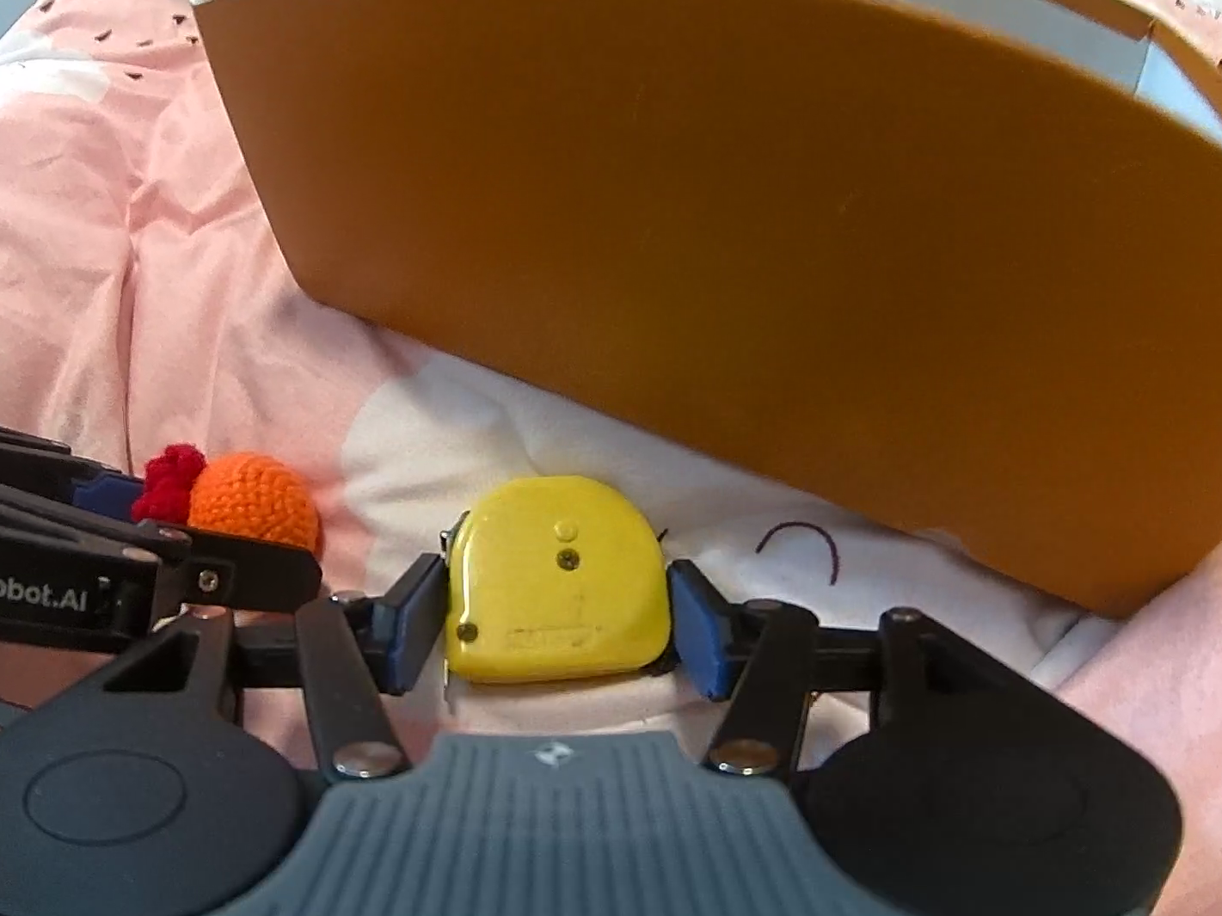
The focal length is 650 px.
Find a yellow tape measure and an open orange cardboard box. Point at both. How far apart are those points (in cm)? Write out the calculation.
Yellow tape measure: at (561, 579), depth ~ 12.8 cm
Open orange cardboard box: at (741, 228), depth ~ 10.9 cm
Offset across the image ~ 7.4 cm
Depth offset = 12.8 - 10.9 = 1.9 cm
Distance = sqrt(offset across the image**2 + depth offset**2) = sqrt(7.4**2 + 1.9**2) = 7.6 cm
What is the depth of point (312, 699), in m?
0.07
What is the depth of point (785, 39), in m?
0.08
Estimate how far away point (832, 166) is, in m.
0.09
